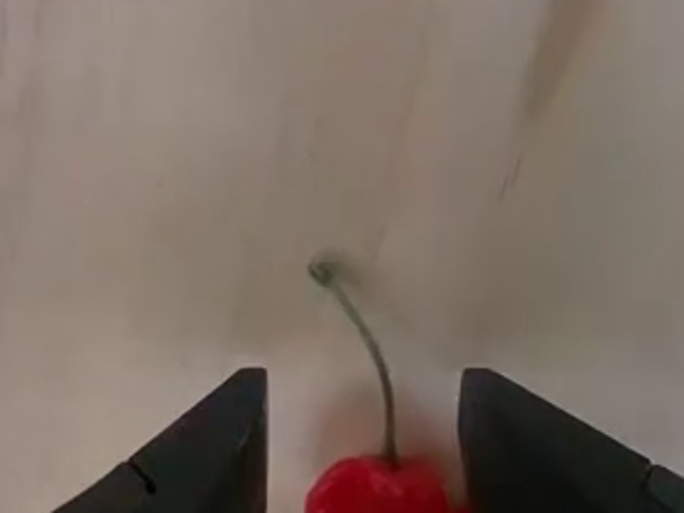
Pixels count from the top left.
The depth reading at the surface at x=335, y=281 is 119 millimeters.
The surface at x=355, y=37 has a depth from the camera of 109 millimeters.
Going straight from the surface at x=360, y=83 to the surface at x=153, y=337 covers 52 millimeters.
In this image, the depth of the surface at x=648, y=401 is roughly 125 millimeters.
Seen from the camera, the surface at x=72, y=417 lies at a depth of 125 millimeters.
